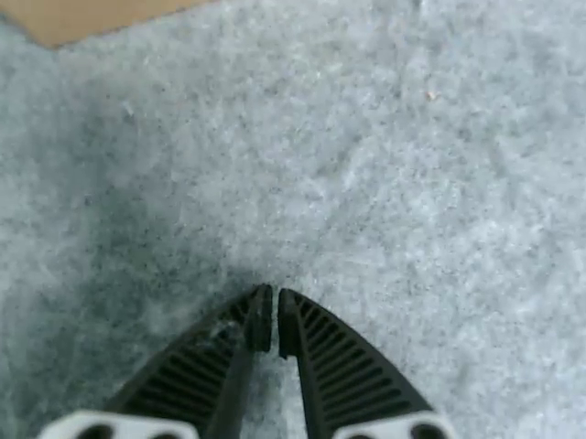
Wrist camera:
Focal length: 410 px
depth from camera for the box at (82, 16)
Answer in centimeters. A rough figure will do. 16
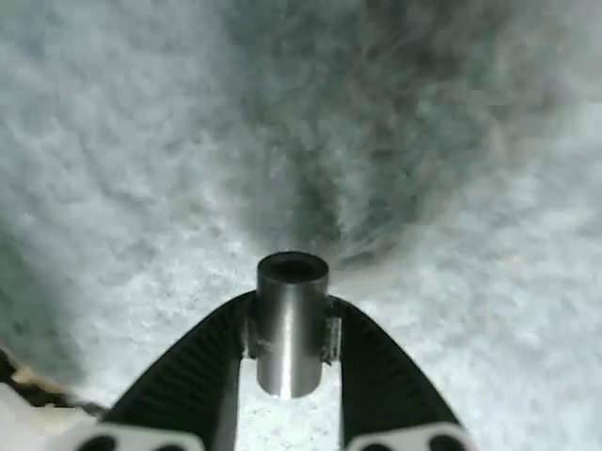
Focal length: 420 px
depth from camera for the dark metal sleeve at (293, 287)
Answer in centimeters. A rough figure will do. 10
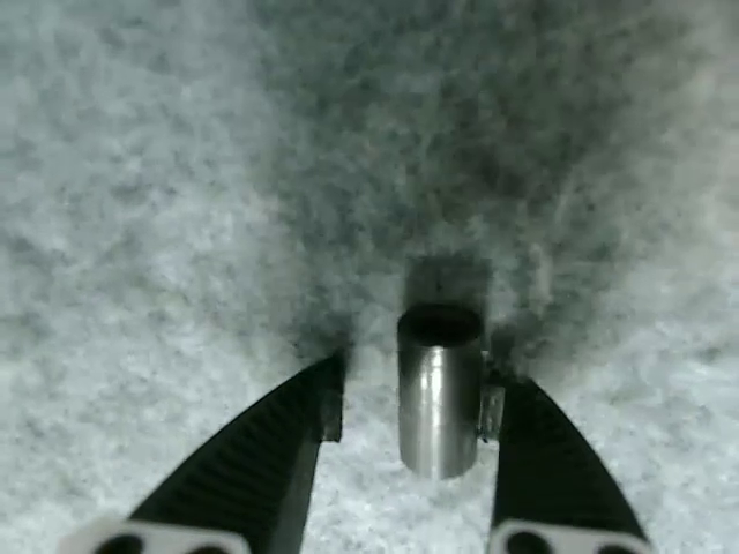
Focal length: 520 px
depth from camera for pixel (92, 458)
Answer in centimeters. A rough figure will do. 13
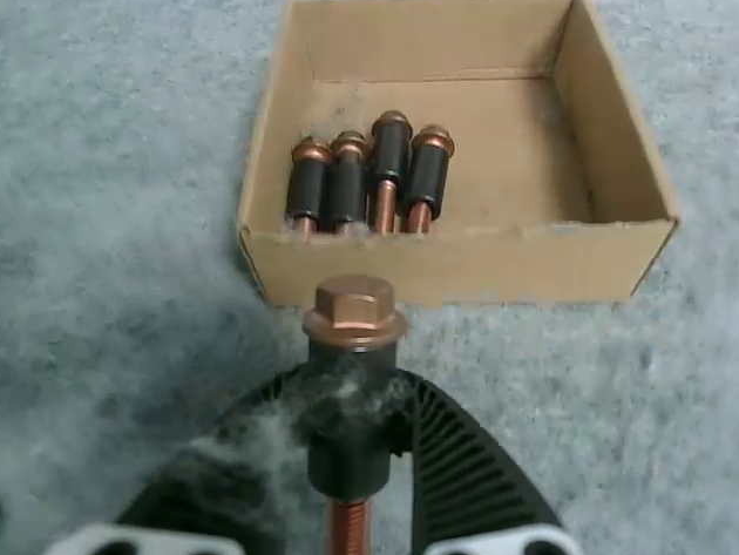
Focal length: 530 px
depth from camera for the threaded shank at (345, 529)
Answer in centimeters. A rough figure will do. 12
